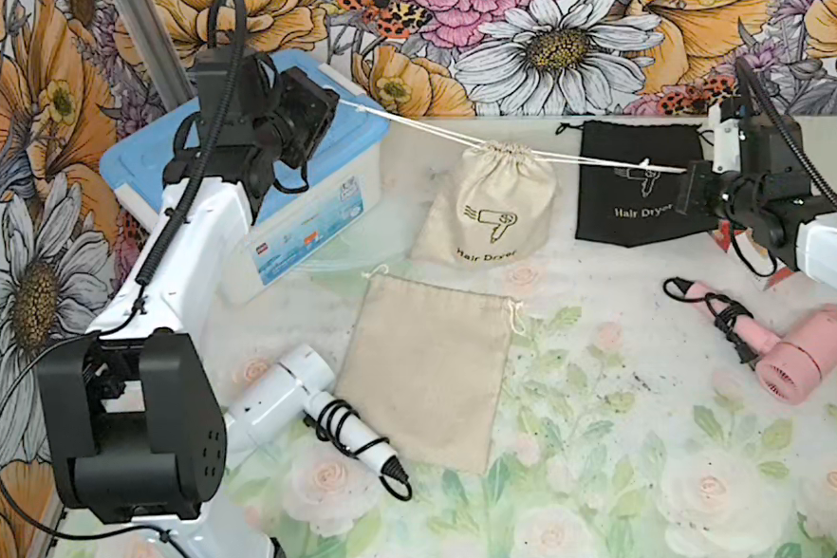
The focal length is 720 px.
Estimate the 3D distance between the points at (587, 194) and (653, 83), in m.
0.25
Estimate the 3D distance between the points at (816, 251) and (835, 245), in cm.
2.4
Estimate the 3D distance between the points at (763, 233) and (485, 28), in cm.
60.5
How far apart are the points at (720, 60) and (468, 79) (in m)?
0.42
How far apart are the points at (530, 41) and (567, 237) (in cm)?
32.6
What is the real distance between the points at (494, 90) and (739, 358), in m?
0.59
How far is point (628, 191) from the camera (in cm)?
114.3
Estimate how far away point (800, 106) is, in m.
1.28
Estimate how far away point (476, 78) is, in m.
1.21
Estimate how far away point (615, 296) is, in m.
1.03
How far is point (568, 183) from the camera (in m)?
1.16
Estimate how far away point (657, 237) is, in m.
1.06
